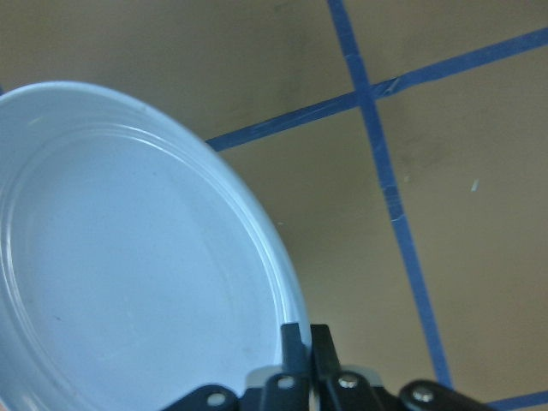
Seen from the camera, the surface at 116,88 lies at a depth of 271 millimetres.
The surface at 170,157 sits 173 millimetres from the camera.
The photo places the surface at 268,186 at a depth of 271 millimetres.
